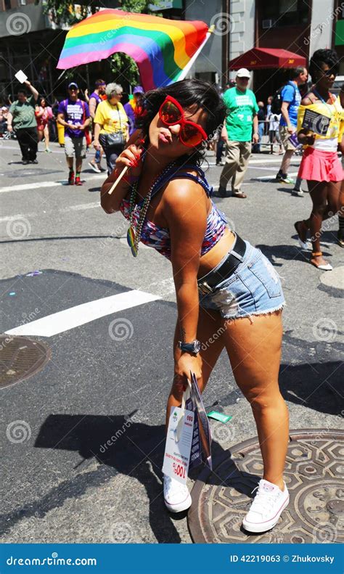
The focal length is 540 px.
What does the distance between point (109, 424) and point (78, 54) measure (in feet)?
7.51

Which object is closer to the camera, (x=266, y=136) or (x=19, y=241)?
(x=19, y=241)

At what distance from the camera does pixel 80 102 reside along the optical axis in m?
11.6

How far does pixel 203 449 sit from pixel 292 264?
4.28 meters

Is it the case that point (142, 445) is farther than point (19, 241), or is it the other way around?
point (19, 241)

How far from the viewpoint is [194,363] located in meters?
2.18

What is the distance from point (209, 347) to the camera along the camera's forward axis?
2592 mm

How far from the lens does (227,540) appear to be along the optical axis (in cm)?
231

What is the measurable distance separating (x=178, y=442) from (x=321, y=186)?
4312mm

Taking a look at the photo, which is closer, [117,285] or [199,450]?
[199,450]

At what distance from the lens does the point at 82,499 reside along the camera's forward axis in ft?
8.63

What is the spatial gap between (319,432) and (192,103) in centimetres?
197

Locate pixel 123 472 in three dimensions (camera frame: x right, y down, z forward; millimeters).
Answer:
(-258, 975, 2840)

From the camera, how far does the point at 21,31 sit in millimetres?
29984

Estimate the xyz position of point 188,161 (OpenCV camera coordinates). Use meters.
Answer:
(0.07, -0.50, 2.15)

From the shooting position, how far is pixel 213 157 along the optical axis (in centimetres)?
1825

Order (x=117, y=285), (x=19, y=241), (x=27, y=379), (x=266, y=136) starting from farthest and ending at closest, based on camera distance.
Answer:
(x=266, y=136), (x=19, y=241), (x=117, y=285), (x=27, y=379)

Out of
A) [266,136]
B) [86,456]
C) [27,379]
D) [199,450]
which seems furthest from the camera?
[266,136]

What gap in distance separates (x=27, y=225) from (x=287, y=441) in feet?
21.8

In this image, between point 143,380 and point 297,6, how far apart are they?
2748 centimetres

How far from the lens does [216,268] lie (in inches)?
87.7

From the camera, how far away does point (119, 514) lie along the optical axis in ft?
8.27

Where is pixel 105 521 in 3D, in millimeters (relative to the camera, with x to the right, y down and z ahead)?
(-304, 1075, 2471)
